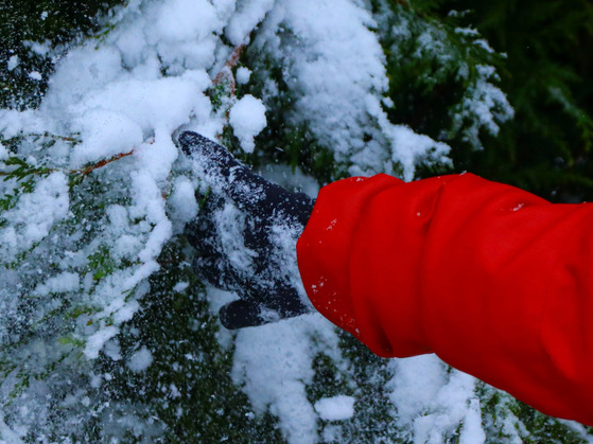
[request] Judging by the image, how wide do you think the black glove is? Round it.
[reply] 11 cm
